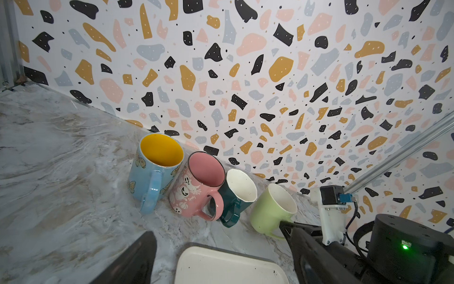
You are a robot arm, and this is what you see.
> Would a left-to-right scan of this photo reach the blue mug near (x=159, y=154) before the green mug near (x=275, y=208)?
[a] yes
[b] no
a
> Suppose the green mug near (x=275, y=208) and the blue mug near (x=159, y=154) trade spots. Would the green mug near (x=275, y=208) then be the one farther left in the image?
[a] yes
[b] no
a
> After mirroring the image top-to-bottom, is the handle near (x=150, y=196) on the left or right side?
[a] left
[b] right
a
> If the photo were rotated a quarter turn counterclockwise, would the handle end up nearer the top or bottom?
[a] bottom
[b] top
a
